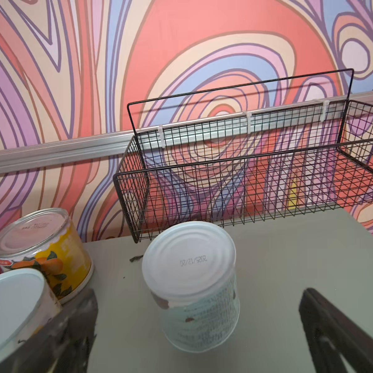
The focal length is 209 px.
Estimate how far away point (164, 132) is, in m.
0.345
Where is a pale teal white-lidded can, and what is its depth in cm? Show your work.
Pixel: (190, 284)
Opposite edges: (155, 301), (236, 271)
Apparent span = sqrt((236 - 155)**2 + (301 - 271)**2) = 86 px
True span ~ 6.0 cm
Distance = focal length * true span / apparent span = 209 * 6.0 / 86 = 14.6 cm
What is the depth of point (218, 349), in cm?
16.4
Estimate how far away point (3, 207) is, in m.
0.409
